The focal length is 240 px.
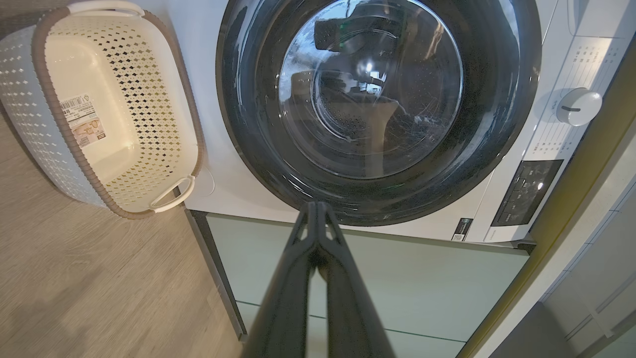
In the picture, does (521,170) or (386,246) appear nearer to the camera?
(521,170)

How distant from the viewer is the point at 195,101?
48.1 cm

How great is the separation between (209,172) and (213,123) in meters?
0.13

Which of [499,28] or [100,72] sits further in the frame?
[100,72]

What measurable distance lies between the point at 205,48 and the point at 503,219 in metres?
0.64

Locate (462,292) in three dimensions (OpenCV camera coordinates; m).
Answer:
(0.355, 0.290, 0.579)

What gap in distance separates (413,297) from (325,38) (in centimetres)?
63.8

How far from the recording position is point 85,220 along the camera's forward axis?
0.43 metres

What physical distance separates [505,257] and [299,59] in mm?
570

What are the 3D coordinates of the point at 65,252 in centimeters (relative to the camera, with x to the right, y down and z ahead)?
(-43.0, 13.5, 39.7)

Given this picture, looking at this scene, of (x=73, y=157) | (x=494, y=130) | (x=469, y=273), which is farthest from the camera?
(x=469, y=273)

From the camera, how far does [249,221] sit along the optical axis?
0.62 meters

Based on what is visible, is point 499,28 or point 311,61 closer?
point 499,28

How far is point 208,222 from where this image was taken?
0.66 m

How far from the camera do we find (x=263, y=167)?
0.47m

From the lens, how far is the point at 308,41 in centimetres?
39.4

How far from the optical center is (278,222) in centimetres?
60.5

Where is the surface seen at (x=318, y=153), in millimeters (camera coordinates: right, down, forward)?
(5, -40, 494)

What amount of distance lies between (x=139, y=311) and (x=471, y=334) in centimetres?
86.7

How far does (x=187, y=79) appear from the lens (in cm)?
45.4

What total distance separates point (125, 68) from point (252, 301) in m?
0.77

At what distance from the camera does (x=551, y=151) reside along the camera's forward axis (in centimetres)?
39.1

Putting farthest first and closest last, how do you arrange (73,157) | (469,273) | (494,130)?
(469,273) → (494,130) → (73,157)
